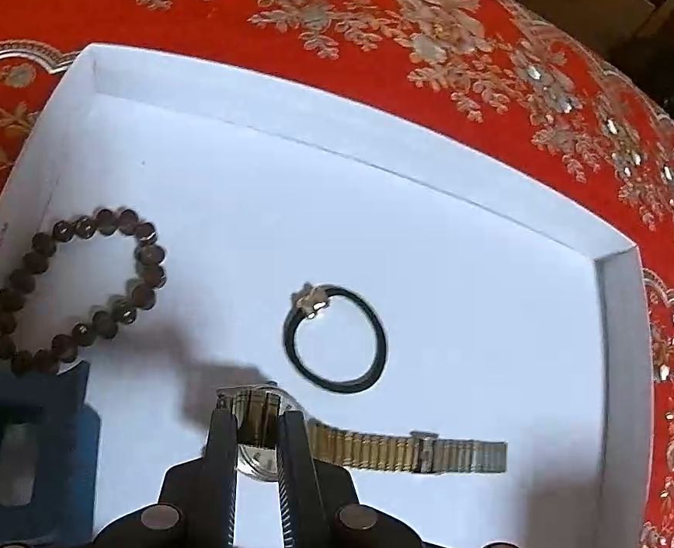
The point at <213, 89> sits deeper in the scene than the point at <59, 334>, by 4.3 centimeters.
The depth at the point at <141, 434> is 15.9 centimeters.
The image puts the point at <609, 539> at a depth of 22.1 centimeters.
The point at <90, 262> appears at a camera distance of 17.3 centimeters.
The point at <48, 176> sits 16.8 centimeters from the camera.
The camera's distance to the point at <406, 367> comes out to 21.1 centimeters.
